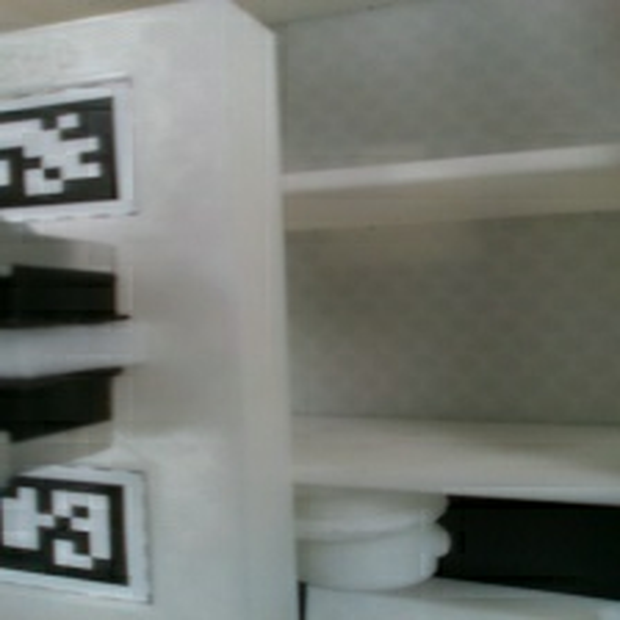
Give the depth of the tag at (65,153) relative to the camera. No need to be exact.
74 mm.
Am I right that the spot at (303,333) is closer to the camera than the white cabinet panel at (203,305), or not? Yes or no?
No.
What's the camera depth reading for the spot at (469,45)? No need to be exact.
127 mm.
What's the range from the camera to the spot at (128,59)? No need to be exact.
71 mm.
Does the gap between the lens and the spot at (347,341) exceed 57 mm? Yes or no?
Yes.
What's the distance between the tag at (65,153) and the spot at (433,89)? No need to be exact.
80 mm.
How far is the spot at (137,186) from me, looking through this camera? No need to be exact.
71 mm.
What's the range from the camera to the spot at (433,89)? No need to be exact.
129 mm.
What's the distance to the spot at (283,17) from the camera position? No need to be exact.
137 mm.
